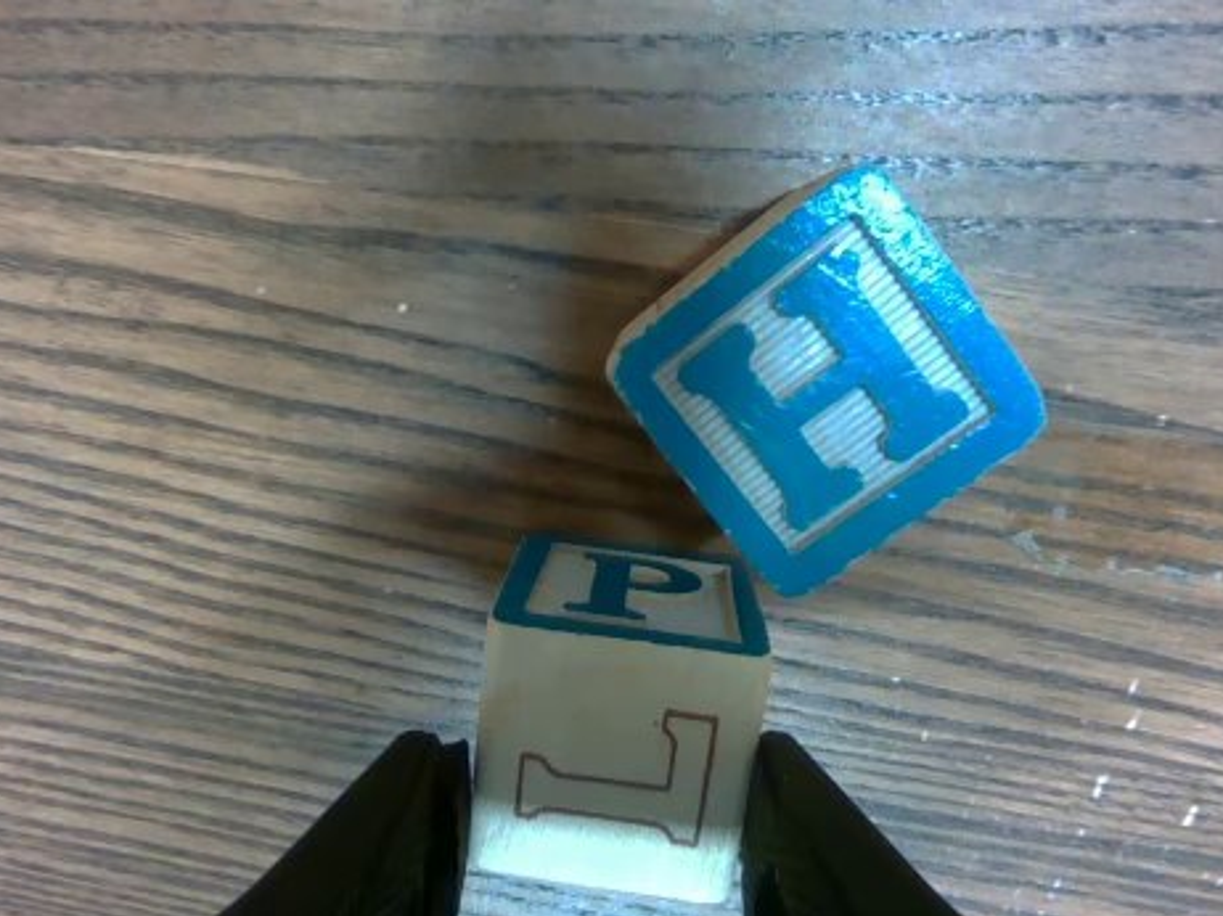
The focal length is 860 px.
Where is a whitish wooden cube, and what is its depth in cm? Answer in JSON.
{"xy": [628, 652], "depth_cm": 8.7}
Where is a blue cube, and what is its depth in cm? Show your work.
Pixel: (827, 387)
Edge pixels: (684, 477), (961, 282)
Span in the image = sqrt((961 - 684)^2 + (477 - 282)^2) = 339 px
Actual span: about 3.0 cm
Depth = focal length * actual span / span in the image = 860 * 3.0 / 339 = 7.6 cm
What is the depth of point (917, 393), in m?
0.077
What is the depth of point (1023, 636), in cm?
11.3
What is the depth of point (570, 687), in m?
0.088
